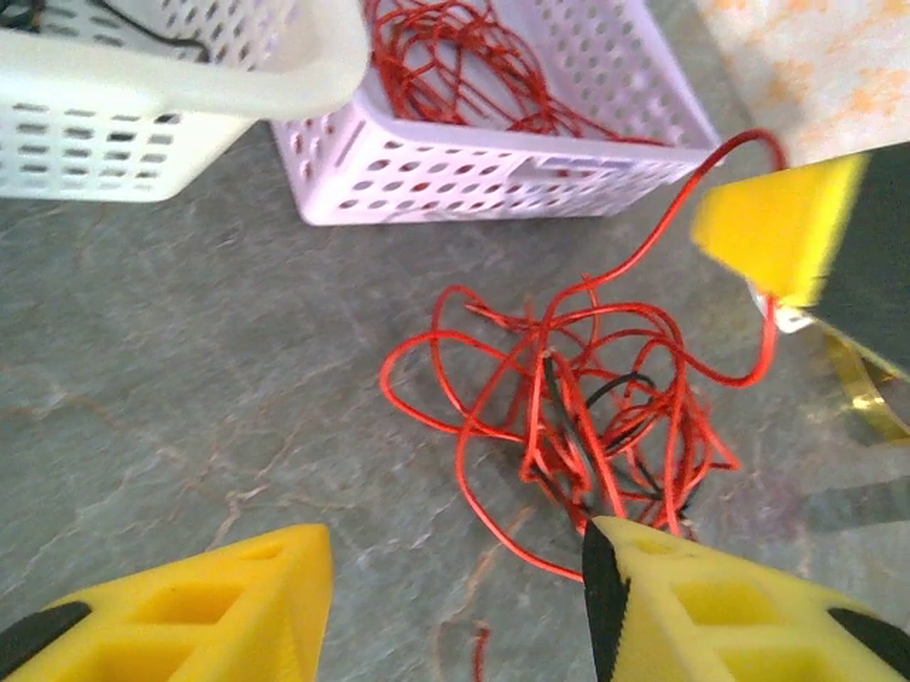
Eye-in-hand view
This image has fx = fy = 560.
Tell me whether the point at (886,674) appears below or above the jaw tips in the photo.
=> below
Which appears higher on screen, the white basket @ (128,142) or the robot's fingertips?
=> the white basket @ (128,142)
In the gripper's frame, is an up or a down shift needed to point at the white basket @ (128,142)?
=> up
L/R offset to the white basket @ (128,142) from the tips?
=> left 9.6 centimetres
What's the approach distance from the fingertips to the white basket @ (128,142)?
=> 10.1 centimetres
